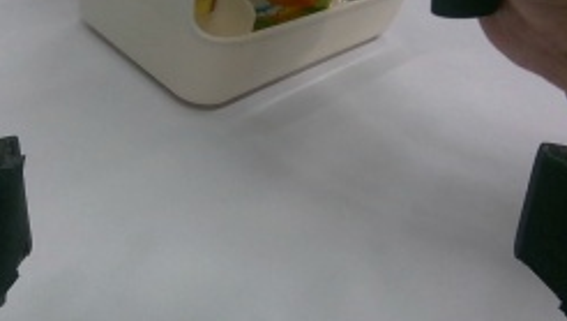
### I'd like the distance from the camera to pixel (114, 165).
A: 9 inches
B: 5 inches
C: 17 inches
D: 3 inches
A: 9 inches

### What distance is the white bin at pixel (153, 3) from the camera at?
A: 21 inches
B: 10 inches
C: 2 inches
D: 4 inches
B: 10 inches

### What depth would a depth sensor at the camera report for pixel (190, 255)?
A: 12 inches
B: 8 inches
B: 8 inches

### Need depth of pixel (404, 169) from the camera.
A: 11 inches
B: 22 inches
A: 11 inches

